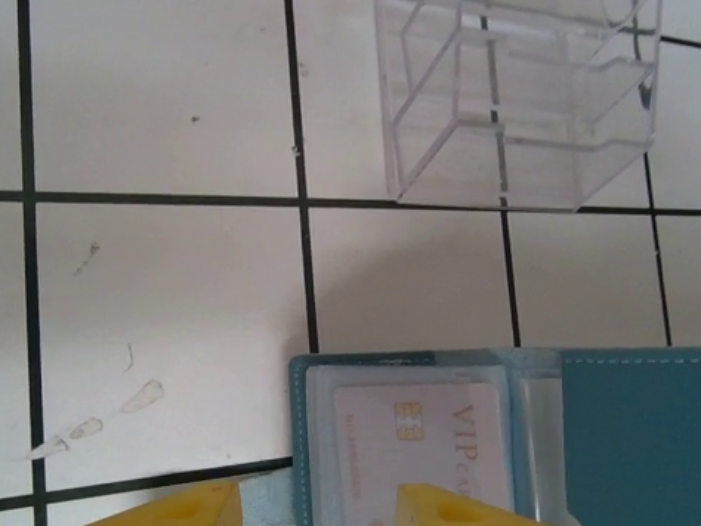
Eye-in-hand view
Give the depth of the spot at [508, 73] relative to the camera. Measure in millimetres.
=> 293 mm.
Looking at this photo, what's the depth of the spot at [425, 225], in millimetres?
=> 259 mm.
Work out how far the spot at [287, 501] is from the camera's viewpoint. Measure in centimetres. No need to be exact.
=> 21 cm.
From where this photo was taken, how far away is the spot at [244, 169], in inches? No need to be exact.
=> 9 in.
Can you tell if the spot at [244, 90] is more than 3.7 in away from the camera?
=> Yes.
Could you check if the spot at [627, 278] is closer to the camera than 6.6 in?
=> No.
